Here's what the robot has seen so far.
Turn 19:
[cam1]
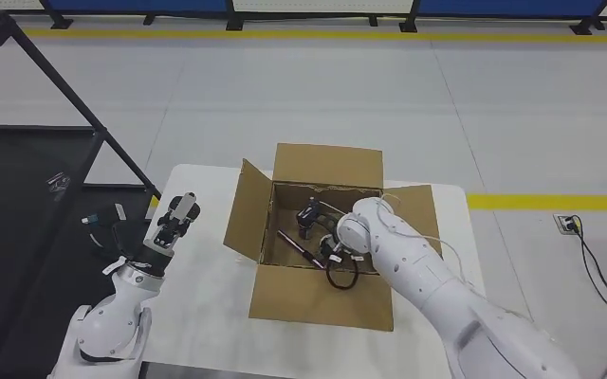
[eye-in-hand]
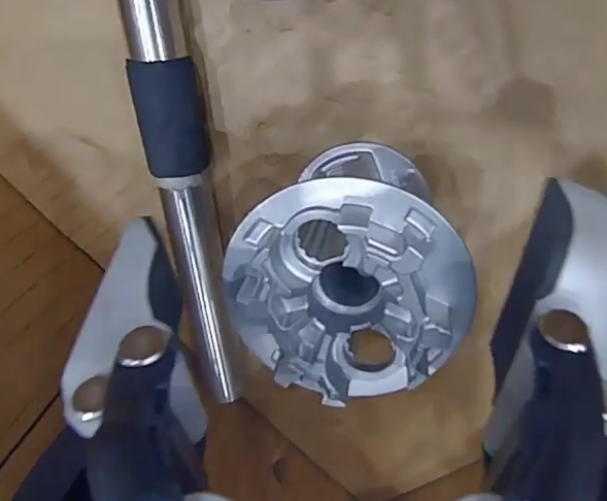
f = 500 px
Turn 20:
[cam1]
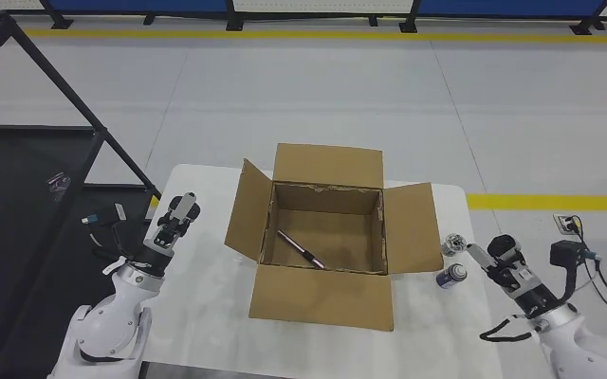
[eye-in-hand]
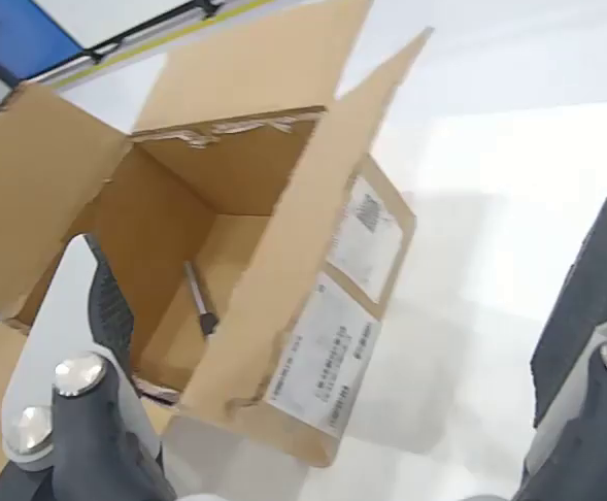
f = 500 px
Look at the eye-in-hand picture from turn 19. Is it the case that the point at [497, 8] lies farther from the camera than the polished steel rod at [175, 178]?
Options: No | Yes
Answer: No
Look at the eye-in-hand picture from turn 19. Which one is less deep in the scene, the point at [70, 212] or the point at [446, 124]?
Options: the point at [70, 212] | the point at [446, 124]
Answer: the point at [446, 124]
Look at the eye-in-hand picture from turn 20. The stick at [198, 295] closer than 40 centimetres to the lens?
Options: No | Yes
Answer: No
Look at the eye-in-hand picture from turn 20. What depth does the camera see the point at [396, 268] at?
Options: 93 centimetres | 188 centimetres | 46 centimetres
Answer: 46 centimetres
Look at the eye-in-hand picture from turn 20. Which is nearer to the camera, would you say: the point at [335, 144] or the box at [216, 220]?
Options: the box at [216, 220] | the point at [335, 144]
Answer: the point at [335, 144]
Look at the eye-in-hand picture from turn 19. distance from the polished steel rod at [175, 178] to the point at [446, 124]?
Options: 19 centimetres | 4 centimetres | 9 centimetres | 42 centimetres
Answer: 9 centimetres
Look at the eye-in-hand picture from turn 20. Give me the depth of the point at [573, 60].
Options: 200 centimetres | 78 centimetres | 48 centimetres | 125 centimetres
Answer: 125 centimetres
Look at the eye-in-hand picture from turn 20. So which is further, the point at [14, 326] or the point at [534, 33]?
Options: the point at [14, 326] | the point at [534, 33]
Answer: the point at [534, 33]
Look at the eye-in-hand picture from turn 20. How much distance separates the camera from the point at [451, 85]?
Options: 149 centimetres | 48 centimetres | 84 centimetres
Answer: 149 centimetres
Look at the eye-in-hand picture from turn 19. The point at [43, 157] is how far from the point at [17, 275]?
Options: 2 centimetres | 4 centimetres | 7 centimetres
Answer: 4 centimetres
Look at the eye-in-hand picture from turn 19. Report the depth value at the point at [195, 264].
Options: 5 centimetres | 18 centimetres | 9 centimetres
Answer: 18 centimetres
